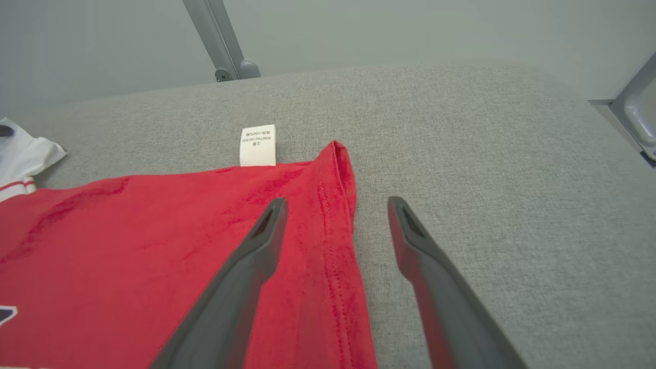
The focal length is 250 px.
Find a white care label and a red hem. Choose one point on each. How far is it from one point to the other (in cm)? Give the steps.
White care label: at (258, 145), depth ≈ 18.9 cm
Red hem: at (333, 246), depth ≈ 13.9 cm
Offset across the image ≈ 8.4 cm
Depth offset = 18.9 − 13.9 = 5.0 cm
Straight-line distance = √(offset across the image² + depth offset²) = √(8.4² + 5.0²) = 9.8 cm
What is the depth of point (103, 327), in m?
0.136
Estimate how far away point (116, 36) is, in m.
0.514
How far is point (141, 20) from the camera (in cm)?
49.2
